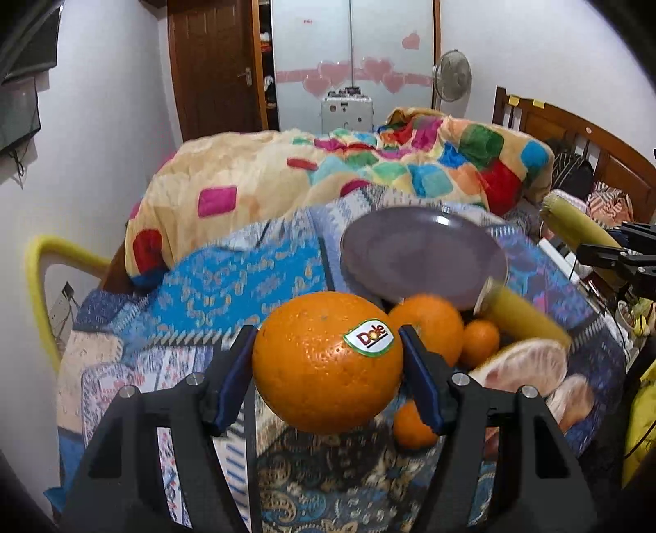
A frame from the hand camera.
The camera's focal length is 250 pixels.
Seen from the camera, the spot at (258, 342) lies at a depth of 95 millimetres.
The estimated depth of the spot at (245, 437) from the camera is 141 millimetres.
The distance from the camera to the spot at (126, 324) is 357 millimetres.
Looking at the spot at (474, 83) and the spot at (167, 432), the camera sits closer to the spot at (167, 432).
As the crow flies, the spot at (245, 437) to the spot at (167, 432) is 67 millimetres.
